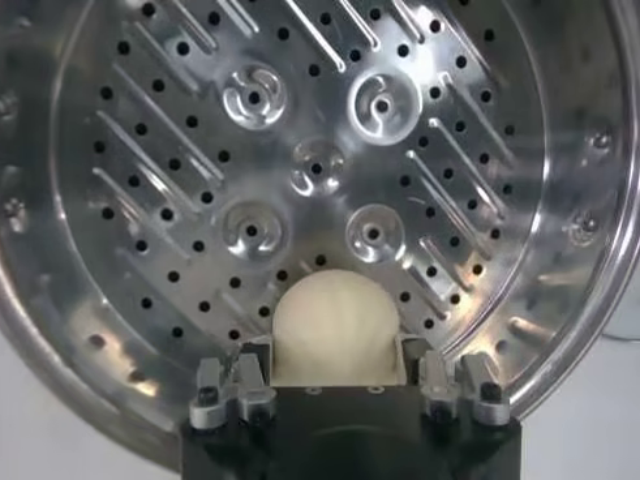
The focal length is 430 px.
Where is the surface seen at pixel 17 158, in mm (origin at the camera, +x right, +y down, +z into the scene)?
(-137, -37, 193)

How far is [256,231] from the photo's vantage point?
9.75 inches

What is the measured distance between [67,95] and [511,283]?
269 mm

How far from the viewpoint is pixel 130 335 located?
0.786 ft

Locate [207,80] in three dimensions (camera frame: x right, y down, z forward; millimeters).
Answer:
(-60, -85, 229)

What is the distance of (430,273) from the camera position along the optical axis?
0.868 feet

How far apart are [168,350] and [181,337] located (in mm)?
11

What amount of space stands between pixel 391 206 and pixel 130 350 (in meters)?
0.167

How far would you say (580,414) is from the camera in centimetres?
44.5

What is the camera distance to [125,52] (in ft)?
0.731

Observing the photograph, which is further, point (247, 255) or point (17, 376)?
point (17, 376)

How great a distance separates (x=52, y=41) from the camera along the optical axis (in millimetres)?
201

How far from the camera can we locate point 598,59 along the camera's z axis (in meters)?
0.209

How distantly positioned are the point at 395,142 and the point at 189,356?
0.565 ft

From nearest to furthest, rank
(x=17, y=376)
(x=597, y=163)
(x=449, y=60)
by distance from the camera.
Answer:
(x=597, y=163)
(x=449, y=60)
(x=17, y=376)

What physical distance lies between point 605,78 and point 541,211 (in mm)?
80

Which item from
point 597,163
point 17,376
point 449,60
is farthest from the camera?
point 17,376

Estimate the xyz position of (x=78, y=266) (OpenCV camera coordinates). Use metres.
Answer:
(-0.129, 0.014, 0.228)

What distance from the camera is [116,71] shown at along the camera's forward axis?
0.733 feet

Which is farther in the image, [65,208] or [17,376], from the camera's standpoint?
[17,376]

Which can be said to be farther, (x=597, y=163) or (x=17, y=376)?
(x=17, y=376)

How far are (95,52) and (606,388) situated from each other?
1.744ft

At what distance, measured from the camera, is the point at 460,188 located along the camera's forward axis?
10.14 inches
